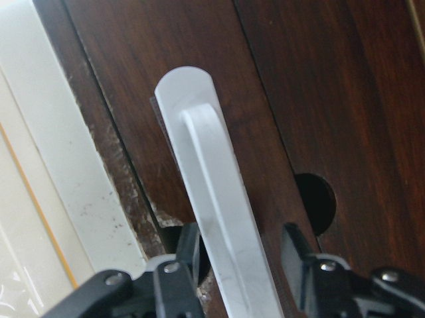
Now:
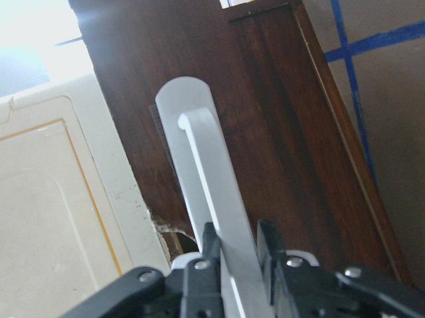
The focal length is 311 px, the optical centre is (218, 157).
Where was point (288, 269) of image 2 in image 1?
on the gripper
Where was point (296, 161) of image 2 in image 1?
[367, 153]
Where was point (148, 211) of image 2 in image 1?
[133, 233]
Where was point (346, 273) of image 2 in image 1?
on the gripper
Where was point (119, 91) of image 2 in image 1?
[76, 32]
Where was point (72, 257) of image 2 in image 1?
[16, 304]
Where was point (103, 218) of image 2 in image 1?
[61, 246]
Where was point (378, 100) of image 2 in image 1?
out of view
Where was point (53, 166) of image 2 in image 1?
out of view
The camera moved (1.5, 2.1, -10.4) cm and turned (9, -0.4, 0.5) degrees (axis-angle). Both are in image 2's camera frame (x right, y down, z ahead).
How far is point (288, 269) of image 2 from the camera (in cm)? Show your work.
Match in image 1: it moves with the camera, so can't triangulate
Depth by eye ≈ 10.6 cm
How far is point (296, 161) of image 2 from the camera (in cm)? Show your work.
Match in image 1: (367, 153)
Lens distortion: small
Corrected for the turn = (367, 153) rotated by (-9, 0.4, -0.5) degrees = (371, 201)
Disparity in x = 371 − 296 = 75 px
Pixels from centre = 371 − 218 = 153 px
Depth = (focal length × move right − pixels from centre × move ahead) ÷ disparity = (311 × 1.5 − 153 × (-10.4)) ÷ 75 = (466.5 − (-1591.2)) ÷ 75 = 2057.7 ÷ 75 = 27.4 cm
